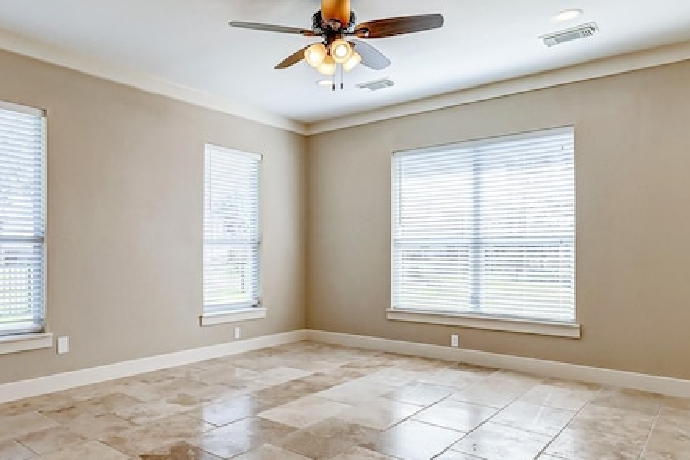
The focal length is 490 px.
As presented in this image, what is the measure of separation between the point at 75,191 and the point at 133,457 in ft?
8.17

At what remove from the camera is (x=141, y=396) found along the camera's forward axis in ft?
12.7

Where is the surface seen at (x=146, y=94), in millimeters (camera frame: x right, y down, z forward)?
(-1983, -1344, 4781)

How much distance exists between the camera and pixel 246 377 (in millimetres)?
4598

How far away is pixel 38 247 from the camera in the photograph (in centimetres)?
392

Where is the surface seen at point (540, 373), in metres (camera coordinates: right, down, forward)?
(1.89, 1.41, 5.06)

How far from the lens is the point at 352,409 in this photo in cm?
380

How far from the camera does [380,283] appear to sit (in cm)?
617

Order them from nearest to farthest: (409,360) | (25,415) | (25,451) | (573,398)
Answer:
(25,451)
(25,415)
(573,398)
(409,360)

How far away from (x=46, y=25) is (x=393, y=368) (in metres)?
4.37

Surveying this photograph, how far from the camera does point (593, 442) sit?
10.9ft

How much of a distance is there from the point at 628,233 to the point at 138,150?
15.1 ft

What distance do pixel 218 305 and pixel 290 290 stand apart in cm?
123

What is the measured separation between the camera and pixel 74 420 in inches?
129

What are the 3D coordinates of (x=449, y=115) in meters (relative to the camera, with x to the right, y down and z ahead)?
(1.13, -1.26, 5.74)

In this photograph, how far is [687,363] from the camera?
447cm

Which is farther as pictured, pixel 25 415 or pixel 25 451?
pixel 25 415

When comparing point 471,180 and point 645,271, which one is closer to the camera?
point 645,271

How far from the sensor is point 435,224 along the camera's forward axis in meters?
5.86

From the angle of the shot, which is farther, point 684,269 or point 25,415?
point 684,269

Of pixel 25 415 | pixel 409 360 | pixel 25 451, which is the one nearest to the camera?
pixel 25 451

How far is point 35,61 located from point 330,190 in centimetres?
372

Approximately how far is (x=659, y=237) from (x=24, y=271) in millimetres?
5415
